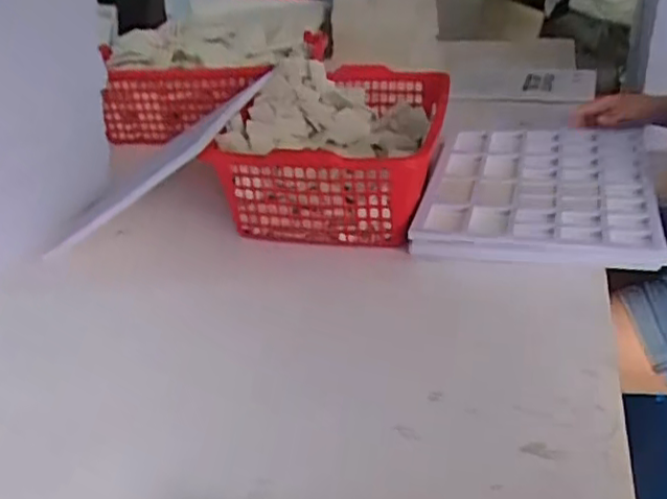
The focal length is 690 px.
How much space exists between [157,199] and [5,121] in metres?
0.30

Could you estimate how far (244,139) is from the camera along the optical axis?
3.503ft

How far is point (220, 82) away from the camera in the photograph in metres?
1.38

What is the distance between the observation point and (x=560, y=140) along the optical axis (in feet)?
4.03

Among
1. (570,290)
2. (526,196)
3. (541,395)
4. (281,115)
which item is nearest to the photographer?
(541,395)

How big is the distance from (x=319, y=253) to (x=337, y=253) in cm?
2.8

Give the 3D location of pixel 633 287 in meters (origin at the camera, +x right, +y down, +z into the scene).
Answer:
(0.427, 0.054, 0.986)

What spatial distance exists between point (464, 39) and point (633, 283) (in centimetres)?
141.7

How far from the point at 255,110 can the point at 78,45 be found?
289mm

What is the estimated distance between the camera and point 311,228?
3.454 ft

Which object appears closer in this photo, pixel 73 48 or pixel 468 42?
pixel 73 48

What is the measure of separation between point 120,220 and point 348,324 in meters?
0.40

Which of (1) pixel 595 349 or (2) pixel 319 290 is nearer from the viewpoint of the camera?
(1) pixel 595 349

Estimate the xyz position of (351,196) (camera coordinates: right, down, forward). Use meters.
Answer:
(0.027, -0.077, 1.010)

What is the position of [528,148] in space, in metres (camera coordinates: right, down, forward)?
(0.331, -0.171, 1.173)

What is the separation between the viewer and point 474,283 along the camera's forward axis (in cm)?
99.8

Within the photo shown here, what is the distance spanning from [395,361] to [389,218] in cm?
21.5

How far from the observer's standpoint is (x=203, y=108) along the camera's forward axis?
4.744 feet

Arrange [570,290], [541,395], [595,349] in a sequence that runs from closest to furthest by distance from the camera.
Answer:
[541,395] < [595,349] < [570,290]

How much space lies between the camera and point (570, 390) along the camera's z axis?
0.75m

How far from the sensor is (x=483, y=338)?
1003 millimetres

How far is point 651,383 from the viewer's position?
3.292 feet

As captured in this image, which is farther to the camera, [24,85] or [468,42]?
[468,42]
